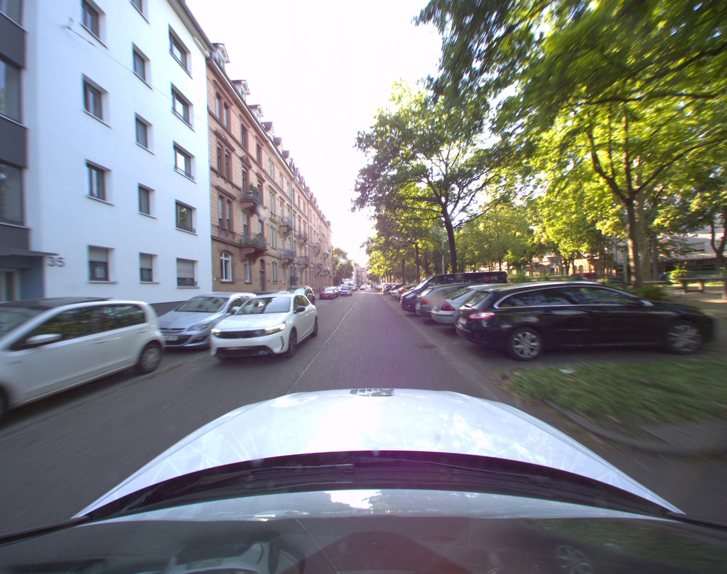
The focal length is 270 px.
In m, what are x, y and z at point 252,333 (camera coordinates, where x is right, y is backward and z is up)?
(-2.45, -5.72, -1.00)

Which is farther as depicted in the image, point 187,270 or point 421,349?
point 187,270

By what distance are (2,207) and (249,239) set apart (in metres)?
13.5

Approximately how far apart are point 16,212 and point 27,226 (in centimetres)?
66

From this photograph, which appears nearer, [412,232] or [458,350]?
[458,350]

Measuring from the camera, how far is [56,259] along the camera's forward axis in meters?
8.46

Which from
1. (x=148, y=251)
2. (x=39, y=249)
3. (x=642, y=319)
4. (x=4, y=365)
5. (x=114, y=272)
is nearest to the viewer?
(x=4, y=365)

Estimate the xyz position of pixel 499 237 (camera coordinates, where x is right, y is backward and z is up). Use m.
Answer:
(16.44, -34.14, 5.94)

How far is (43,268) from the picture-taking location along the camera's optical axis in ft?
27.1

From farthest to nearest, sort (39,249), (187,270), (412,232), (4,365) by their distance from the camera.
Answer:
1. (412,232)
2. (187,270)
3. (39,249)
4. (4,365)

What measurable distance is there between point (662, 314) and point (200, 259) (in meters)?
18.8

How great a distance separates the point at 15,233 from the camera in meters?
7.77

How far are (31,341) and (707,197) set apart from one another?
152 ft

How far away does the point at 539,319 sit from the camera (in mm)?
5260

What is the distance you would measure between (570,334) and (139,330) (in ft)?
27.0

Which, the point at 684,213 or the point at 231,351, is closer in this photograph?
the point at 231,351

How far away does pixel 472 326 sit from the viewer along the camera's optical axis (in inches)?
221

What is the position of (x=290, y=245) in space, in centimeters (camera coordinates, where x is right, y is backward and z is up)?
(-1012, -3536, 506)

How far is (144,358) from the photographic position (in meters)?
5.27

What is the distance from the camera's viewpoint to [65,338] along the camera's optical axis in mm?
3919

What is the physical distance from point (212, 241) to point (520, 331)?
18.1 metres

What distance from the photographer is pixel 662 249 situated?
37.2 metres

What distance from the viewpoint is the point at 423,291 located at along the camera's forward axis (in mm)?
11106
